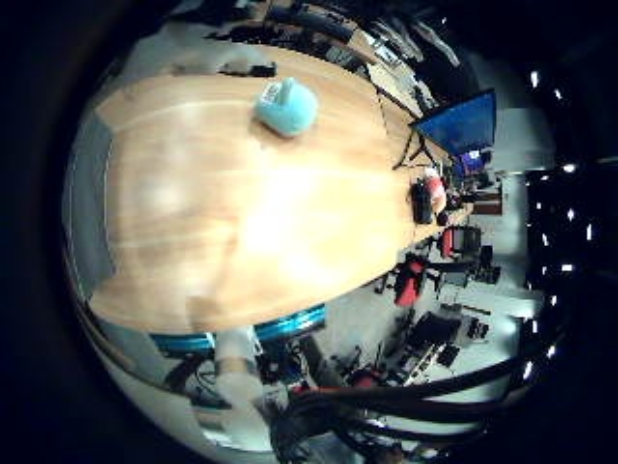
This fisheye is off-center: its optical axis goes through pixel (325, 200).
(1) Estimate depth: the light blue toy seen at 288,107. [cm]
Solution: Somewhere near 21 cm.
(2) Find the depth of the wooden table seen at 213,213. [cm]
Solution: 23 cm, roughly.
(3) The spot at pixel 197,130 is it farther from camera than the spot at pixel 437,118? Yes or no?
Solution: No
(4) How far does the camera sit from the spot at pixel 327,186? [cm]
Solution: About 35 cm.
